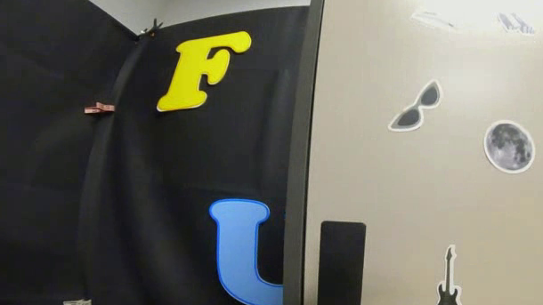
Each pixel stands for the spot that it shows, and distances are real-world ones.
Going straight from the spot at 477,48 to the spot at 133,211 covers 90.0 cm.
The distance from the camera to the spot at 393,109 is 21.7 cm.
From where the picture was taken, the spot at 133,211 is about 79.0 cm away.
